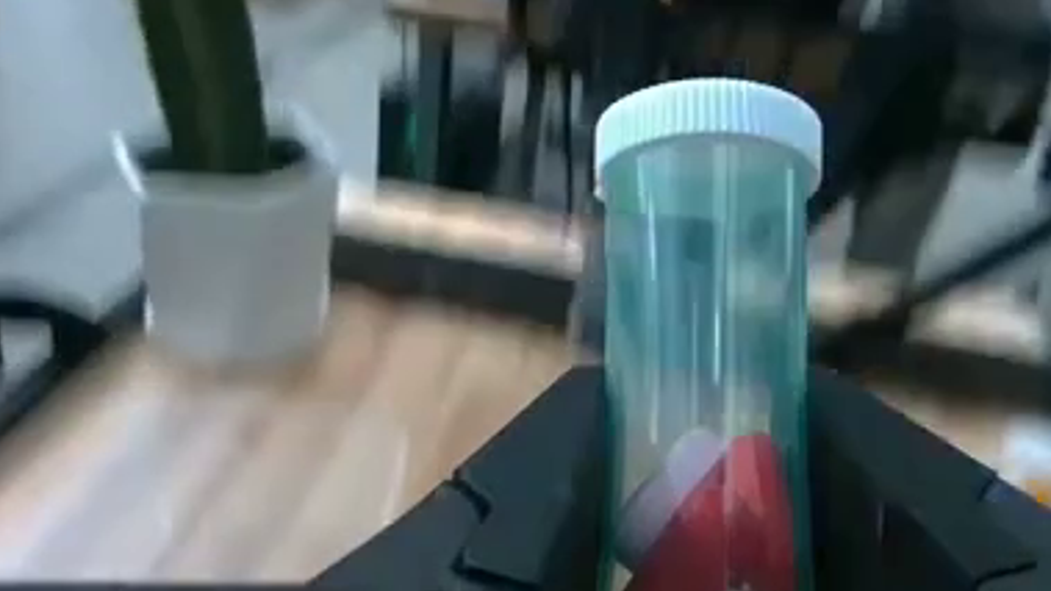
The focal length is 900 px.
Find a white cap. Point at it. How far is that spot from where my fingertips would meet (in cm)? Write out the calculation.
Where the fingertips would meet: at (704, 411), depth ≈ 11.0 cm
White cap: at (711, 106), depth ≈ 9.7 cm
Ahead = object depth - fingertip depth = 9.7 - 11.0 = -1.3 cm
Right of the fingertips ≈ 0.0 cm
Down from the fingertips ≈ -3.5 cm
Straight-line distance = sqrt(ahead^2 + right^2 + down^2) = sqrt((-1.3)^2 + 0.0^2 + (-3.5)^2) = 3.7 cm
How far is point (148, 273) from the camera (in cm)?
59.4
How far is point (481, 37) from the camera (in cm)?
171.8
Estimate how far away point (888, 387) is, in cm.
71.8
